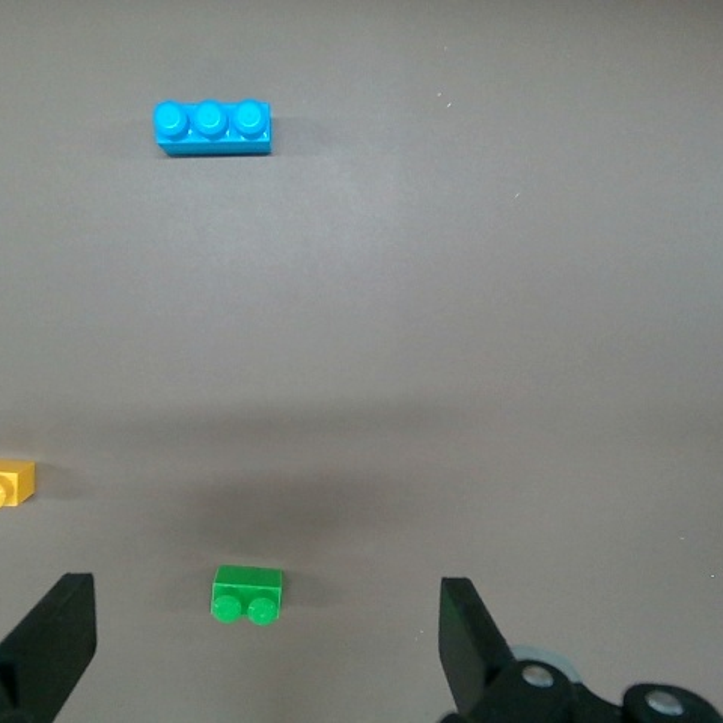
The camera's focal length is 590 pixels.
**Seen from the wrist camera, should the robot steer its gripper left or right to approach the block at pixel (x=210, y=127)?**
left

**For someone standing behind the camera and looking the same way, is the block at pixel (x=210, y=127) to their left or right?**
left

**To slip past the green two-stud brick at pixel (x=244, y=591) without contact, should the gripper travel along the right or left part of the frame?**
right

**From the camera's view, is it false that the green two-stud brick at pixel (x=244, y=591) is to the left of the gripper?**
no

